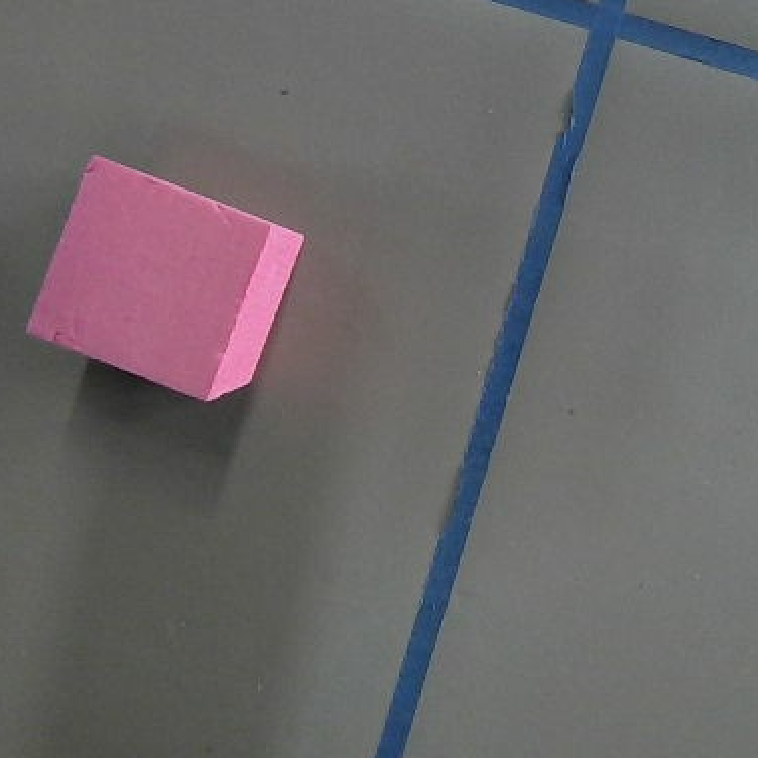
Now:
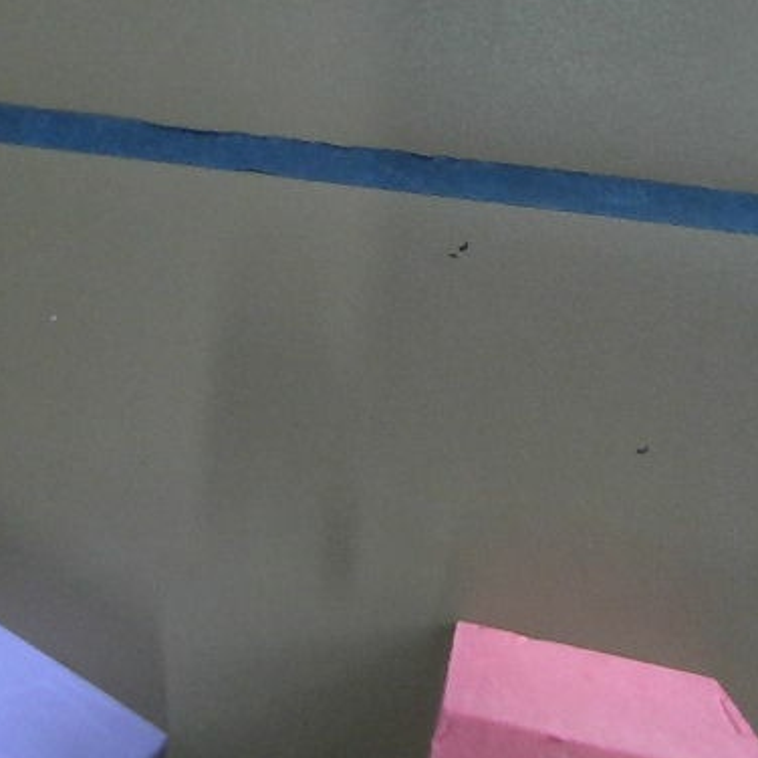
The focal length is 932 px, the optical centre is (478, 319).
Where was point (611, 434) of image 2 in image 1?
[266, 78]
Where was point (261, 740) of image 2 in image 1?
[22, 232]
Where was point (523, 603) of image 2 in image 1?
[195, 173]
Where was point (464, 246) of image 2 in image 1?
out of view
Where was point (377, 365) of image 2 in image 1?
[125, 11]
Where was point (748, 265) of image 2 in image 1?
out of view
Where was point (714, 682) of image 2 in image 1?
[301, 235]
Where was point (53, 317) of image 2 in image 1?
out of view
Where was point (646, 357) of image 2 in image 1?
[295, 33]
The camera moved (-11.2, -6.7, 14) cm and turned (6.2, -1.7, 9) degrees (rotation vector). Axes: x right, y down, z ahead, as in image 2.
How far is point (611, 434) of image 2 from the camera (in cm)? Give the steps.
Same point in image 1: (266, 78)
Lens distortion: small
Corrected for the turn = (266, 78) rotated by (-6.2, 1.7, -9) degrees = (272, 217)
Shift in x = 272 - 611 = -339 px
Pixels from centre = 272 - 478 = -206 px
Depth = (focal length · move right - pixels from centre · move ahead) / shift = (932 · (-11.2) - (-206) · 14) / (-339) = (-10438.4 - (-2884)) / (-339) = -7554.4 / (-339) = 22.3 cm
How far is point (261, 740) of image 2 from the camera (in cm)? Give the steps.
Same point in image 1: (22, 232)
Lens distortion: small
Corrected for the turn = (22, 232) rotated by (-6.2, 1.7, -9) degrees = (56, 402)
Shift in y = 402 - 740 = -338 px
Pixels from centre = 402 - 319 = 83 px
Depth = (focal length · move down - pixels from centre · move ahead) / shift = (932 · (-6.7) - 83 · 14) / (-338) = (-6244.4 - 1162) / (-338) = -7406.4 / (-338) = 21.9 cm
